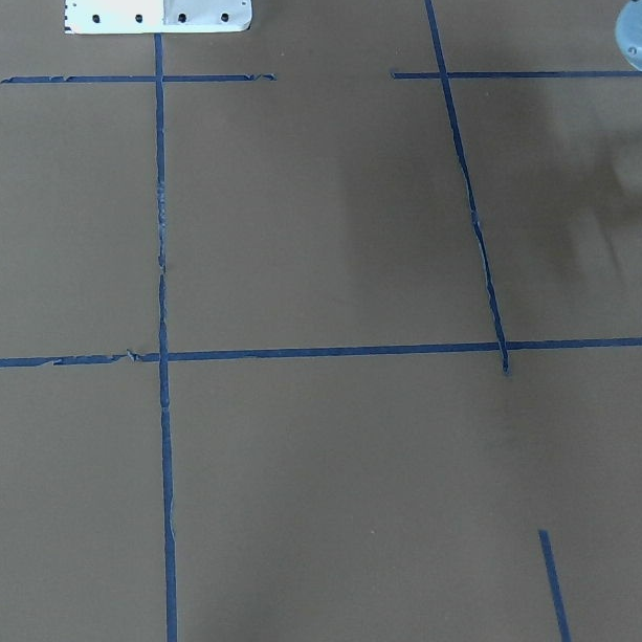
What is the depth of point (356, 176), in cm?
94.3
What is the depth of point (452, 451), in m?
0.81
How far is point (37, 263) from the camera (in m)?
0.88
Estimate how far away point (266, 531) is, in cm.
75.8
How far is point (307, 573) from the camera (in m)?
0.74
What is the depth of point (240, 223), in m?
0.91
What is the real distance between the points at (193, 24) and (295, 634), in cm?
77.6
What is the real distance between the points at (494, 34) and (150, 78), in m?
0.51
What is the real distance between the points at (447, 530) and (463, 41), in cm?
68.0
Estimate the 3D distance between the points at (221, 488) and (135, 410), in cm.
12.7
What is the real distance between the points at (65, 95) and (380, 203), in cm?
44.0
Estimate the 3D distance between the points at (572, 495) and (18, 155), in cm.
76.4
